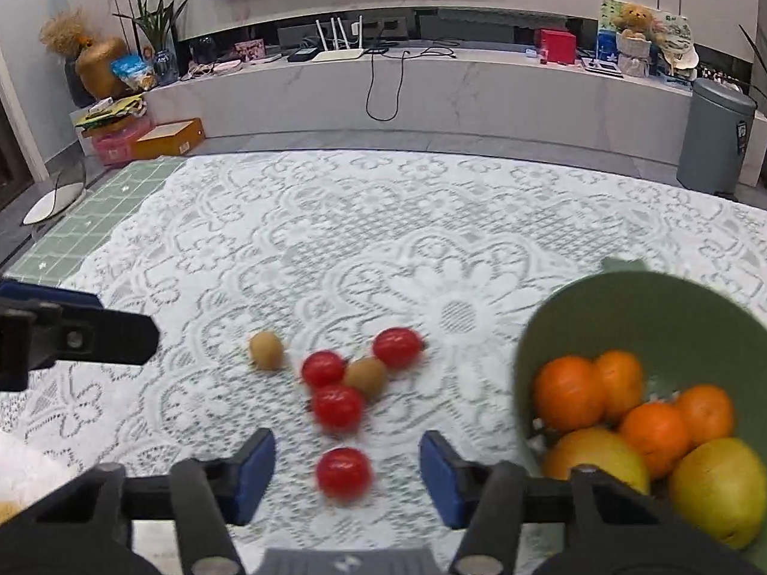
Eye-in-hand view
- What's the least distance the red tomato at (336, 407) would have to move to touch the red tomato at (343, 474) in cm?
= 2.1
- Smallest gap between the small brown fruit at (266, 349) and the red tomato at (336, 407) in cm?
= 5.1
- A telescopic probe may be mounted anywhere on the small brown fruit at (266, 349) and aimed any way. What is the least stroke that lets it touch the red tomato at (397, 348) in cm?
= 6.7
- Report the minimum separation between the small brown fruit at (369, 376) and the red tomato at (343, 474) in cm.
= 4.6
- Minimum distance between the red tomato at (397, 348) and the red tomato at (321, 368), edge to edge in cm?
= 2.2
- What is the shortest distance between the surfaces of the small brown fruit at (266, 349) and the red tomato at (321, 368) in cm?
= 2.5
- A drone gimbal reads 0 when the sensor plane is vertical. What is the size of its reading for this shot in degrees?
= 40
